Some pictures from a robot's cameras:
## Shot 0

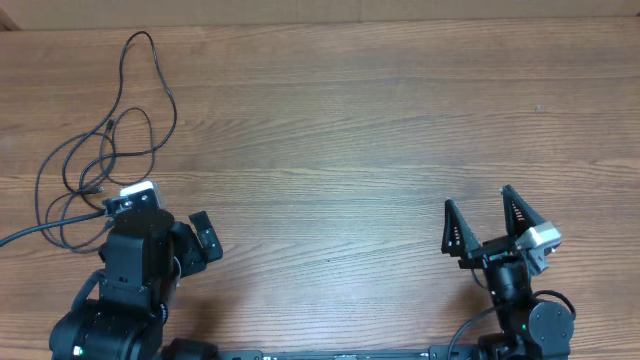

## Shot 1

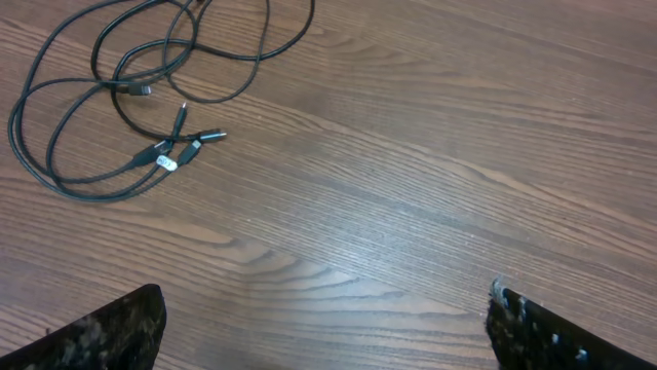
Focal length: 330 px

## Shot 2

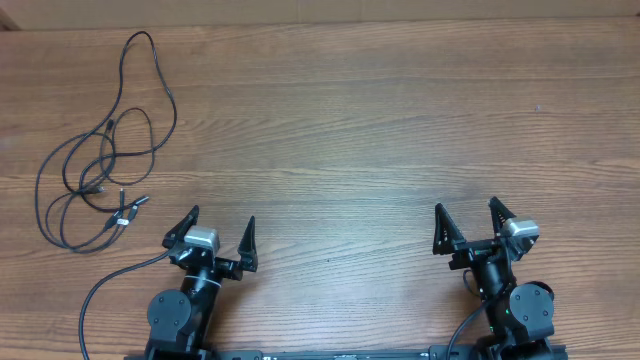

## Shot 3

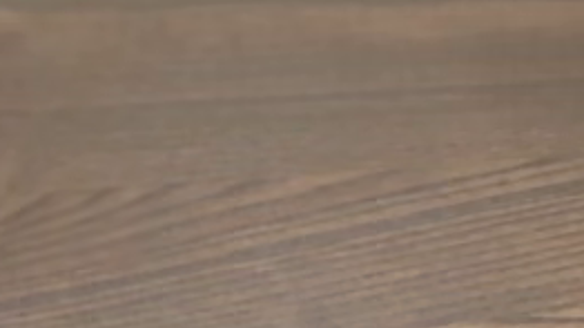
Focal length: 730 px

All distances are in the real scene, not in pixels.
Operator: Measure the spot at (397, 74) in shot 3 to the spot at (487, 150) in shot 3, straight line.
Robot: About 10.6 cm.
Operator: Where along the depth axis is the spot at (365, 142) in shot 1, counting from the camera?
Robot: Somewhere near 38.7 cm.
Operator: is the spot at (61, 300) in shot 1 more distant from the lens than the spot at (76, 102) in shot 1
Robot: Nope.
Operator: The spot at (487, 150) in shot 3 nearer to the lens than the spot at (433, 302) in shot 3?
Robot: Nope.
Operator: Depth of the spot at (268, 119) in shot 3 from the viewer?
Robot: I'd say 46.9 cm.
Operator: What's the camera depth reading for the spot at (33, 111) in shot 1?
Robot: 36.5 cm.
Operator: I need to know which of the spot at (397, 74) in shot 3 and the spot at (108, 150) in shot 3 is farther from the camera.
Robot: Looks like the spot at (397, 74) in shot 3.
